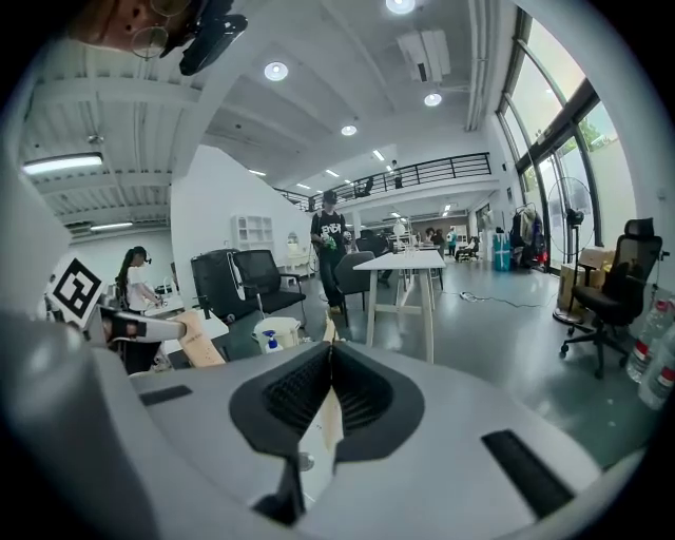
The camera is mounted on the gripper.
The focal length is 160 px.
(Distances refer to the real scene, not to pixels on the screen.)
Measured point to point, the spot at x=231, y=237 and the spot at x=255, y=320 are 196.0 centimetres apart.
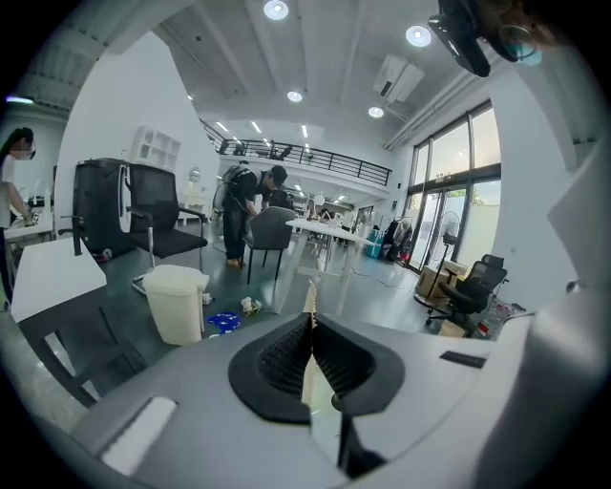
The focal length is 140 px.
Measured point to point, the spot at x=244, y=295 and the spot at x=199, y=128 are 415.2 centimetres apart.
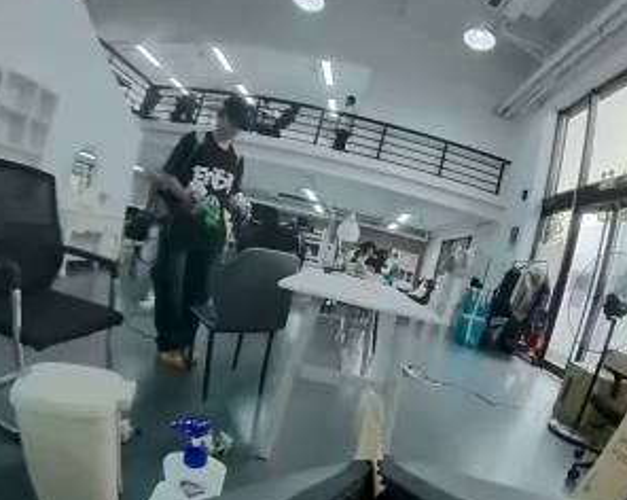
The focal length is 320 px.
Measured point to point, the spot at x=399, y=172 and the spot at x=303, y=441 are 507.4 centimetres apart.
